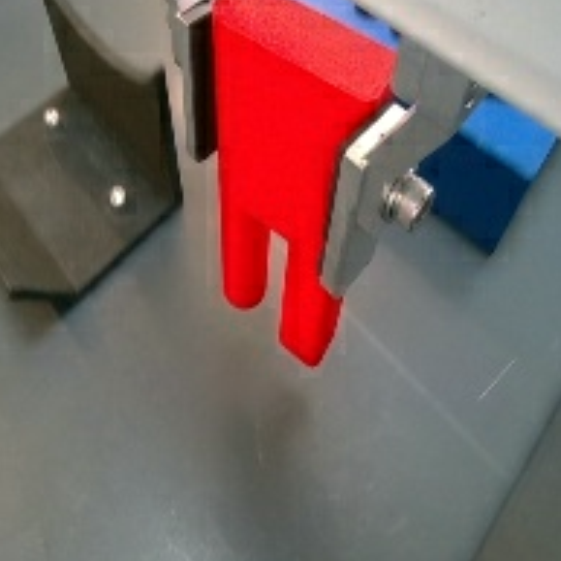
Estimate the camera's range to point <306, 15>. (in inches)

5.1 inches

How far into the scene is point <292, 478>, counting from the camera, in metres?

0.213 metres

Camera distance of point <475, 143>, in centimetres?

24.4 centimetres

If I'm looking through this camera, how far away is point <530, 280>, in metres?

0.268 metres

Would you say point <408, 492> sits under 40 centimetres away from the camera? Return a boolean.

true

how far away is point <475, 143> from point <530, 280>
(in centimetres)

7.1 centimetres

